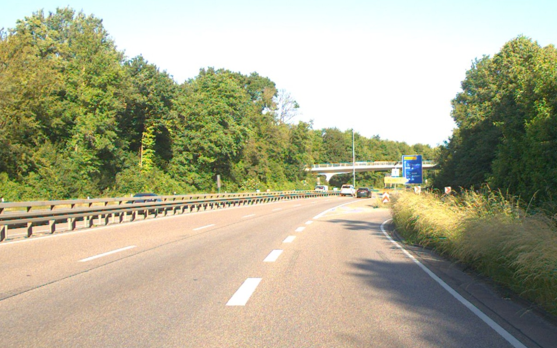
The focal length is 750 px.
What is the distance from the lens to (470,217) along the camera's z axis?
13838 mm

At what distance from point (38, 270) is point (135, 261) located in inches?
88.6

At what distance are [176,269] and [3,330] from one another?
6.22 meters

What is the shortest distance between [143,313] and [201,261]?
254 inches

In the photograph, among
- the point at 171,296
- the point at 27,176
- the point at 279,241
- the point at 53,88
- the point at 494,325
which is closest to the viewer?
the point at 494,325

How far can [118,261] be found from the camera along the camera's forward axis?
15.7m

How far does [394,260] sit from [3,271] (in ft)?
25.6

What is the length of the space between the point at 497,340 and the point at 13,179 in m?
67.4

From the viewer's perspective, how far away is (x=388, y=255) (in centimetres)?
1730

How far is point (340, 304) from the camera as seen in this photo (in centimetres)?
995

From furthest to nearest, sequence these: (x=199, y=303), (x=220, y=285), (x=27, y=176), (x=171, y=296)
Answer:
(x=27, y=176)
(x=220, y=285)
(x=171, y=296)
(x=199, y=303)

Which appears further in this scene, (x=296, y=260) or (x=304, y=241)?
(x=304, y=241)

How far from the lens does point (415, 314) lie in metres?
9.10

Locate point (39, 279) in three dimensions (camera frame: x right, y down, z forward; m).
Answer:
(-3.85, 1.64, 12.41)

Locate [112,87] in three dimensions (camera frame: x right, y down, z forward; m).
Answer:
(-16.96, -8.44, 78.65)

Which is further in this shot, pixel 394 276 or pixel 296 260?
pixel 296 260

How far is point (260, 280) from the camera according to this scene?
12459 mm

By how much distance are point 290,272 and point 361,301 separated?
12.2ft

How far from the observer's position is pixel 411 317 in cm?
886

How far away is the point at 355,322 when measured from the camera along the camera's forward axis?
8.64 meters

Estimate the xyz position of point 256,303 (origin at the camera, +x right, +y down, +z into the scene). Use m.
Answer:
(-0.29, 1.65, 10.00)

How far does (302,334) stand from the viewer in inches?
310
